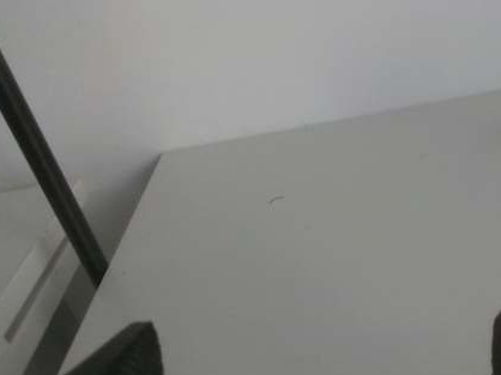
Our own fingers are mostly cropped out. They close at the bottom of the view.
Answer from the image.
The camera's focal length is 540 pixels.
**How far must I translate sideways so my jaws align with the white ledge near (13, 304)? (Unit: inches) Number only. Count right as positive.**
-10.4

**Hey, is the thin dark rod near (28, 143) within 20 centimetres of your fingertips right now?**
Nope

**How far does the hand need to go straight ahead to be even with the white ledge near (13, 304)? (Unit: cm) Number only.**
31.4

